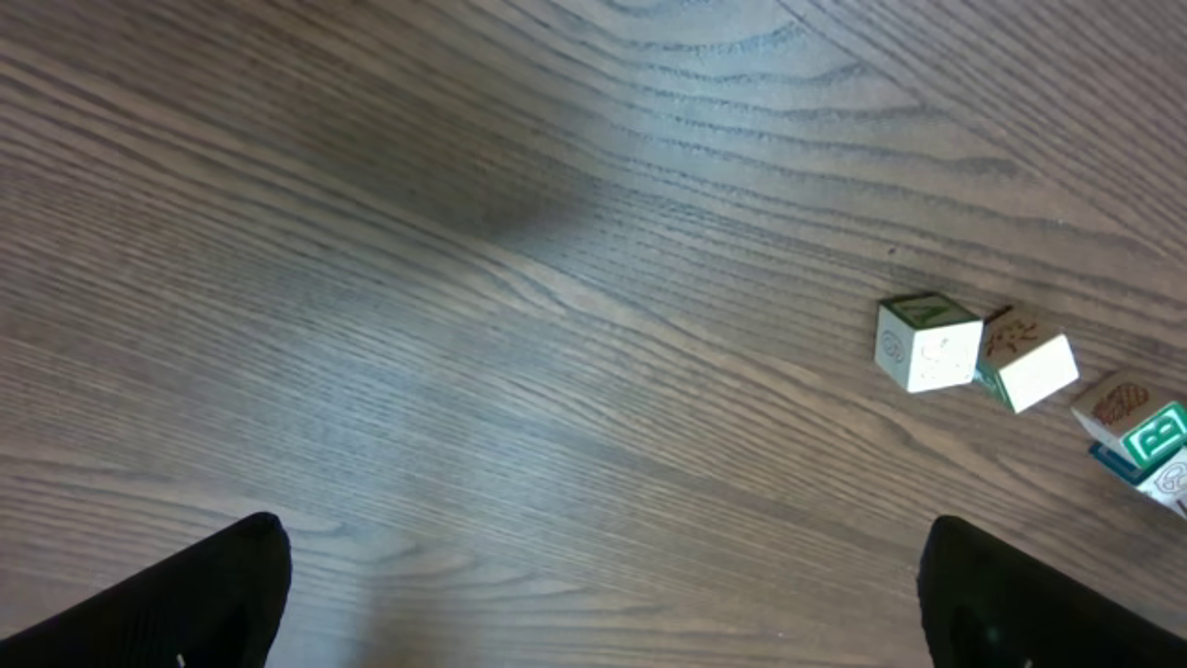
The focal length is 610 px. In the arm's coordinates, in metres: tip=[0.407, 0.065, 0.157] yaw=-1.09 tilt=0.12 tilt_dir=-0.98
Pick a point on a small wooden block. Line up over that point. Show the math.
Small wooden block: pixel (1126, 414)
Going straight down, the gripper lands at: (545, 246)
Offset right in the image ≈ 0.277 m
Offset up in the image ≈ -0.086 m
Image right, in the arm's axes = (cos(yaw), sin(yaw)) = (cos(-1.09), sin(-1.09)) = (0.462, -0.887)
Image up, in the arm's axes = (-sin(yaw), cos(yaw)) = (0.887, 0.462)
Move = offset right × image right + offset up × image up = 0.277 × (0.462, -0.887) + (-0.086) × (0.887, 0.462) = (0.052, -0.285) m
Target = tip + move = (0.407, 0.065) + (0.052, -0.285) = (0.459, -0.220) m
Distance to move = √(0.052² + (-0.285)²) = 0.290 m
Lined up before the move (within 0.02 m)? 0.290 ≥ 0.02, so no
